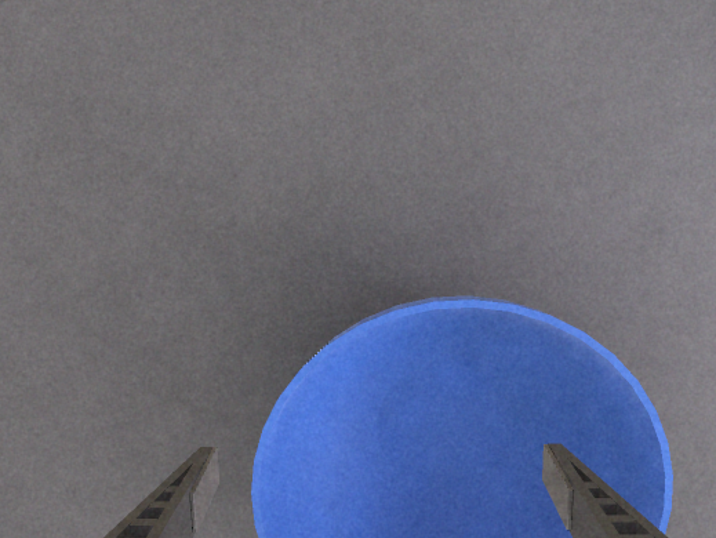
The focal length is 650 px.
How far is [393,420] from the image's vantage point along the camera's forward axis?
32.2 centimetres

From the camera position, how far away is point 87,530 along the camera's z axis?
34.7 centimetres

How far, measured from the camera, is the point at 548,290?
0.308 metres

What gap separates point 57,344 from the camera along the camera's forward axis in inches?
12.70

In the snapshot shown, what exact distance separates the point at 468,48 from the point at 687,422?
211 mm

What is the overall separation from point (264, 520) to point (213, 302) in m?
0.104

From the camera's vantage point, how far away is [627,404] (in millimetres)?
266

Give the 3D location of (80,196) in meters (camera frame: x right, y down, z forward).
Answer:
(-0.130, -0.034, 0.305)

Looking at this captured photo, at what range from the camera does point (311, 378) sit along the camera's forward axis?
10.93 inches

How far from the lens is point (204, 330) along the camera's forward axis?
1.045 feet

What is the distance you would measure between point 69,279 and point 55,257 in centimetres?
1.2

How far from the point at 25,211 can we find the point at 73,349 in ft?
0.232

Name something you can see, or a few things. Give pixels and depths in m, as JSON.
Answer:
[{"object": "bowl", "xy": [449, 454], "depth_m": 0.325}]

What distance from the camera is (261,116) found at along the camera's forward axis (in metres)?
0.294

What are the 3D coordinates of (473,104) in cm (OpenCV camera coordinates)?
(5.2, -7.4, 29.0)
